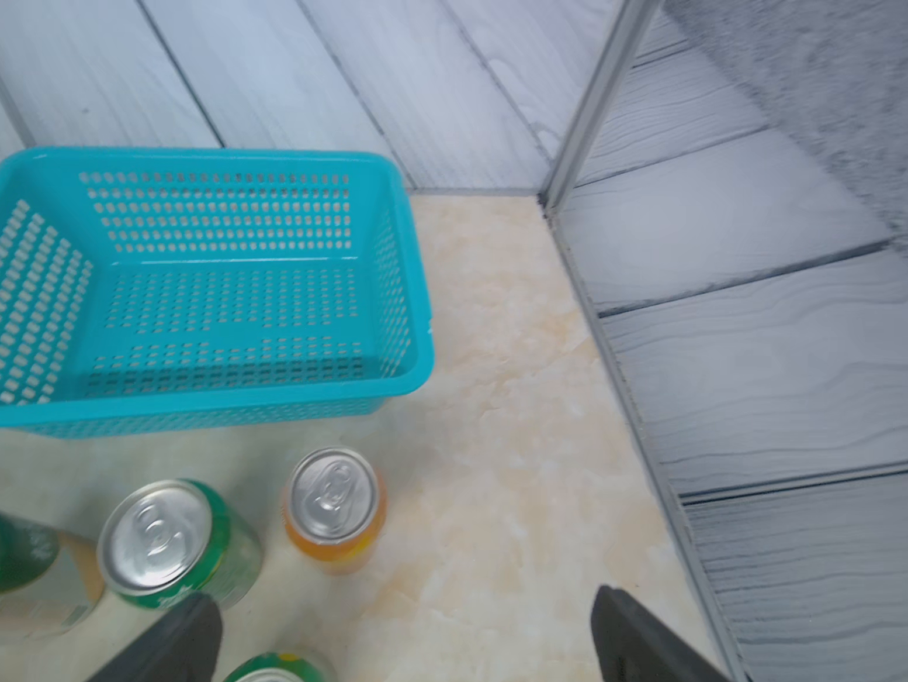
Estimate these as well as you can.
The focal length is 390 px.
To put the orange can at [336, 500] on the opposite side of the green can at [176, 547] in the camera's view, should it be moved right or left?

left

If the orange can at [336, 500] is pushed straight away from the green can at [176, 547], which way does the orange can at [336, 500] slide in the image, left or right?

right

